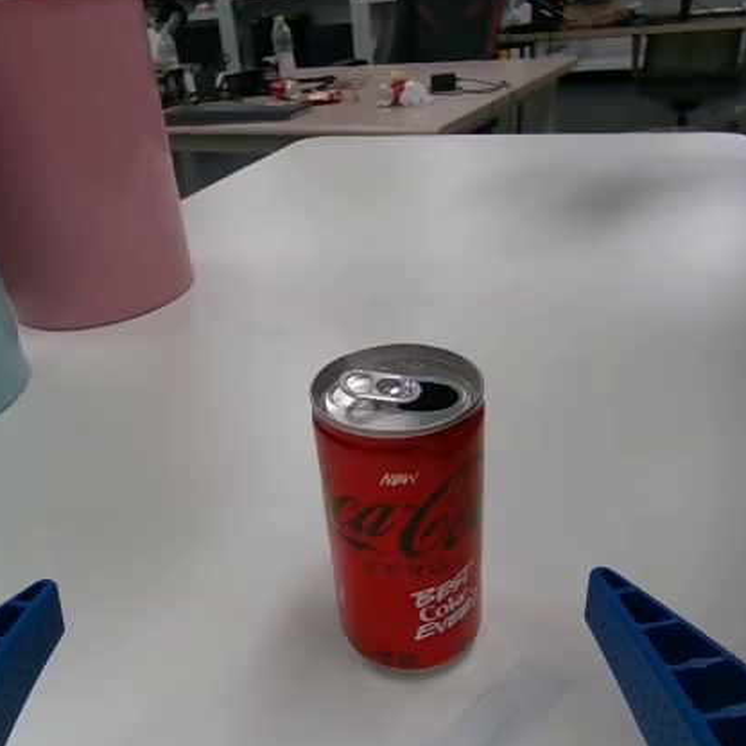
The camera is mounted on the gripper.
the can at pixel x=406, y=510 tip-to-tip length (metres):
0.11
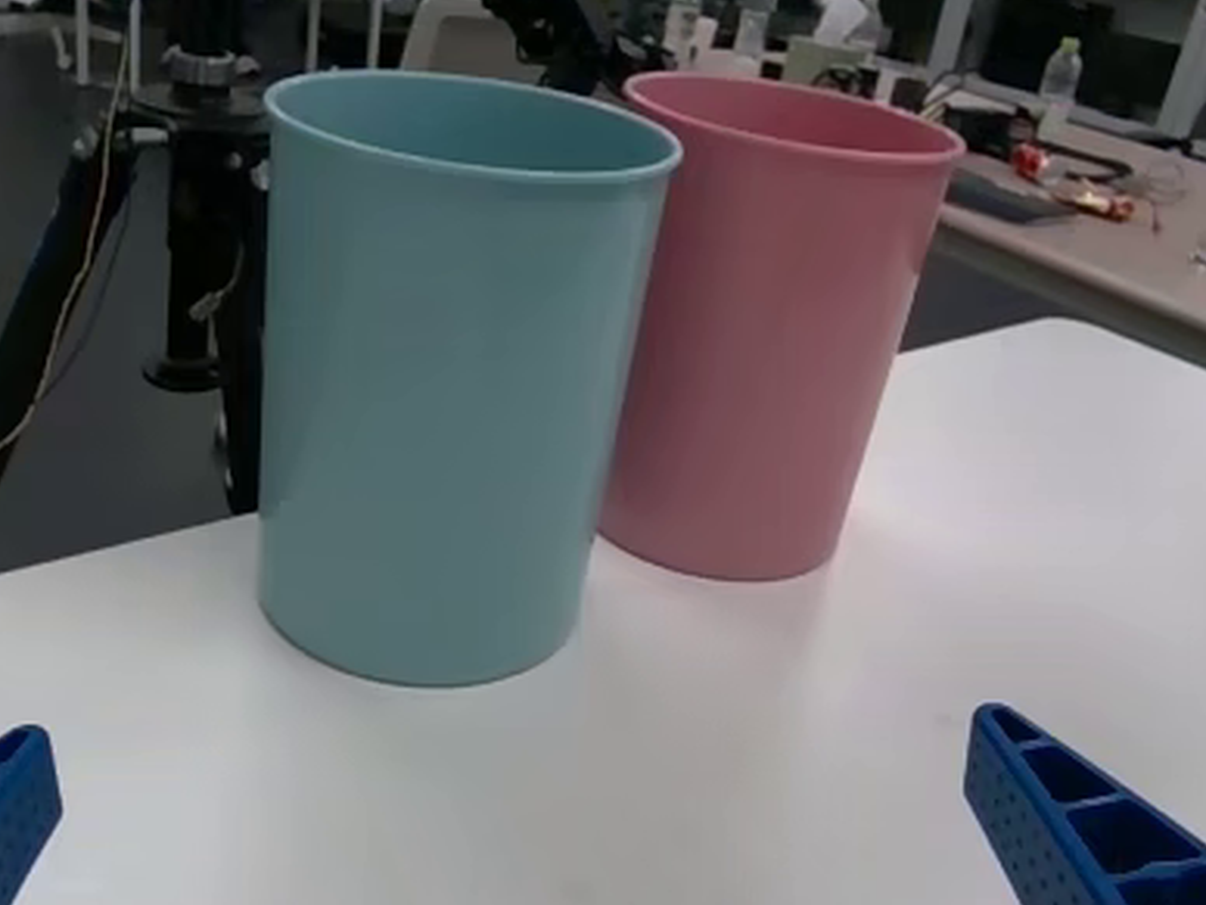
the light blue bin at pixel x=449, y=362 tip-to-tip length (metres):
0.27
